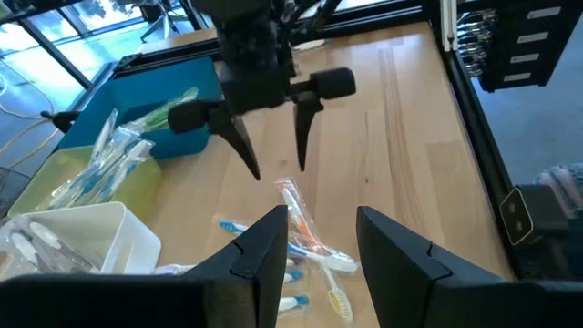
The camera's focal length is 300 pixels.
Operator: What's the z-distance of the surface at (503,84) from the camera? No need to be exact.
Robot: ~0.61 meters
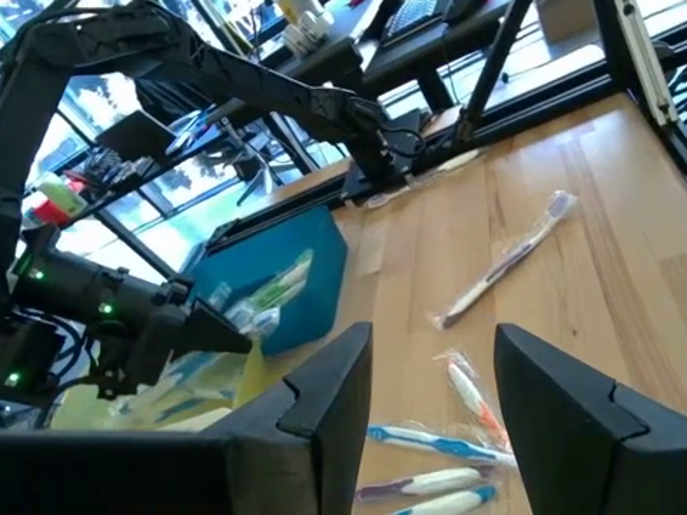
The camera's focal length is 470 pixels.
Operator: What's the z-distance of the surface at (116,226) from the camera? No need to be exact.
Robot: ~3.07 meters
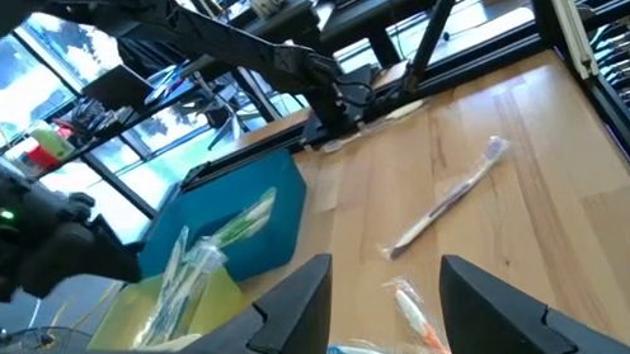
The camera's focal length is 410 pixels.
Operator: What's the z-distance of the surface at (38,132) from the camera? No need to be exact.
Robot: ~2.44 meters
